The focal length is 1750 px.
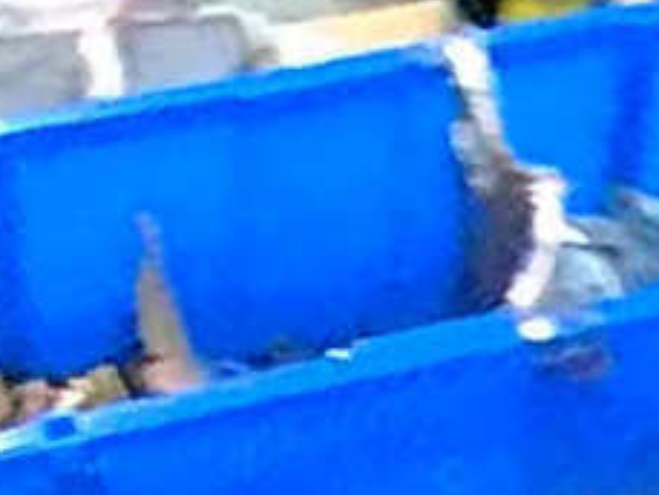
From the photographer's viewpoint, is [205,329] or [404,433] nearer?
[404,433]

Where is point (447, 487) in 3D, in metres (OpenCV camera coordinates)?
(0.050, 0.101, 0.735)

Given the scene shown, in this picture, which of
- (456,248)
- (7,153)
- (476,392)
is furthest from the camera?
(456,248)

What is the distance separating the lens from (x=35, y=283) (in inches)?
31.80

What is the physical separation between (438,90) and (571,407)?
0.557 ft

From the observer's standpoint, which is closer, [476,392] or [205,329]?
[476,392]

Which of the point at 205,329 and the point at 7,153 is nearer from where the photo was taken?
the point at 7,153

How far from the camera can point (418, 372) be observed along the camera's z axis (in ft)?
2.20

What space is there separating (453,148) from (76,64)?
0.26 m

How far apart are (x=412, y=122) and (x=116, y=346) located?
0.18 metres

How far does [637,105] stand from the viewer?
2.787 ft

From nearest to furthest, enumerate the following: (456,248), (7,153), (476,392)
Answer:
(476,392) → (7,153) → (456,248)

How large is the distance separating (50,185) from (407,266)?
0.18 m

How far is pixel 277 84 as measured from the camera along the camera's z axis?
2.577 feet

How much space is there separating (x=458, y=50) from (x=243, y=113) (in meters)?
0.10

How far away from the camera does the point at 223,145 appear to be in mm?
793

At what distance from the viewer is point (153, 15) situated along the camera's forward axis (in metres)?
1.00

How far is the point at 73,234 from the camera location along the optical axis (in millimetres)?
799

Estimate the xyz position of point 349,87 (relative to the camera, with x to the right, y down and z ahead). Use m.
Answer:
(0.009, -0.072, 0.792)

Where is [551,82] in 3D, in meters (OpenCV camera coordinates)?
(0.102, -0.076, 0.807)

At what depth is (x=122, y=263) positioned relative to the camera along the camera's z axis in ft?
2.68

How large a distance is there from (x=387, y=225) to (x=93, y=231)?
14.1 cm

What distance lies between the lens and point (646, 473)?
77.0cm
